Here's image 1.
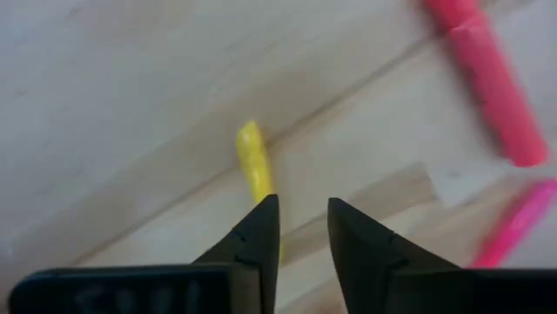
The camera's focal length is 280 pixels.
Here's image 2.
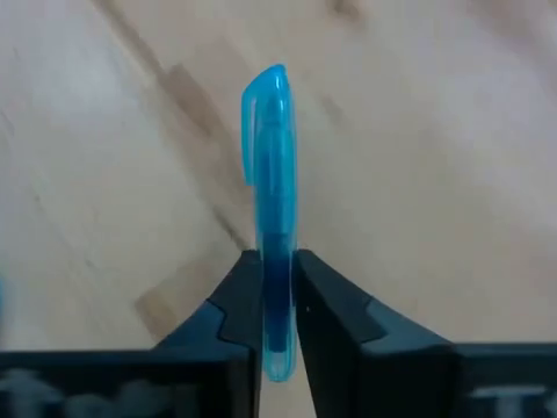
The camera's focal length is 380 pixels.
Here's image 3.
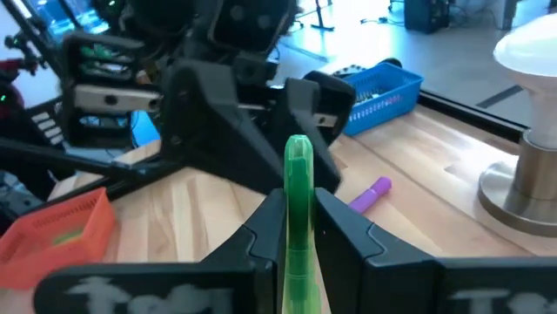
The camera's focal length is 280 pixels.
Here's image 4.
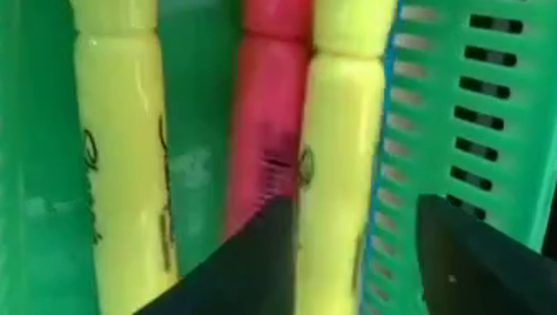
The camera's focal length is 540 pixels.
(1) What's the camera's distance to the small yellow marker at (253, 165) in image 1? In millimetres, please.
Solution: 154
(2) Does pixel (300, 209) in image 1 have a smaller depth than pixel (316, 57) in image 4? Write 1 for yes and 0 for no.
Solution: 0
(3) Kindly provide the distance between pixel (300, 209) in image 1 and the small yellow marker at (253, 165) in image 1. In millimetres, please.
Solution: 40
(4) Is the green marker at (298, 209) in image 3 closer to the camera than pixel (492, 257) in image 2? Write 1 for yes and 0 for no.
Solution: 1
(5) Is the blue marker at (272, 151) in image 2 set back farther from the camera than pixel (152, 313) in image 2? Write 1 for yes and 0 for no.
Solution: 0
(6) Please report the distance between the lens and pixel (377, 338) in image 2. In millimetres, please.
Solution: 62
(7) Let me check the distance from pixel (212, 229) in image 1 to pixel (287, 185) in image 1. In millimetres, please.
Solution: 52
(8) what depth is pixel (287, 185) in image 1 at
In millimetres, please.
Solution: 164
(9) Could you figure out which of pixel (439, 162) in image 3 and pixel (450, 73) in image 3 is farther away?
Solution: pixel (450, 73) in image 3
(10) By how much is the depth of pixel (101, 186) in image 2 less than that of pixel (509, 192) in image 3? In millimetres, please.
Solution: 149
